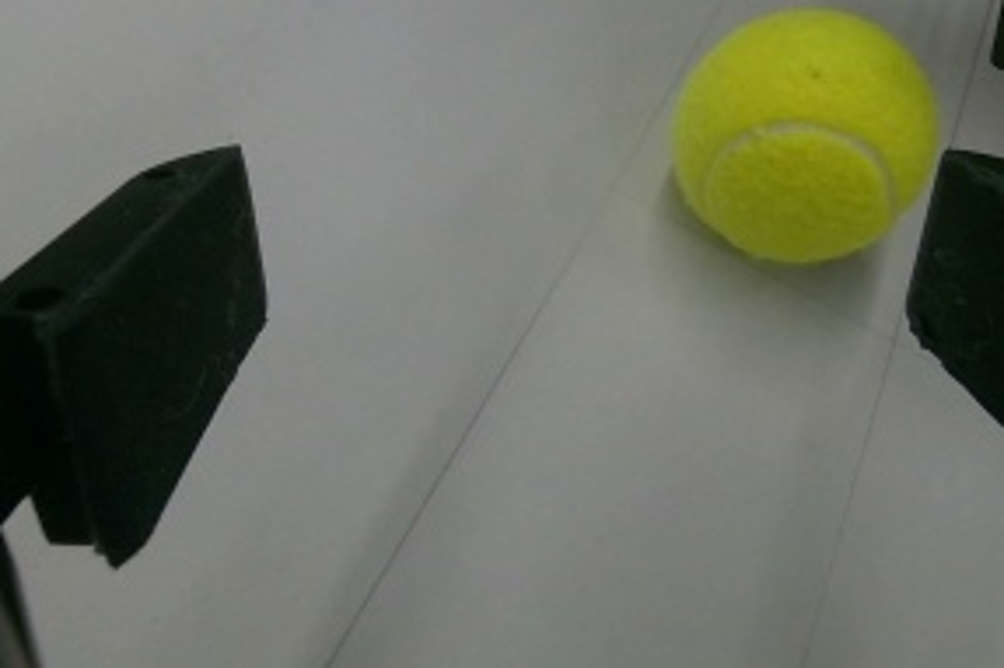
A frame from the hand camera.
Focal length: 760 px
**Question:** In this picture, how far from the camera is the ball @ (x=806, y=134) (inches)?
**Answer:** ~6.9 inches

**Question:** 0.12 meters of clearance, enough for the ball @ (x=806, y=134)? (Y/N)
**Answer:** Y

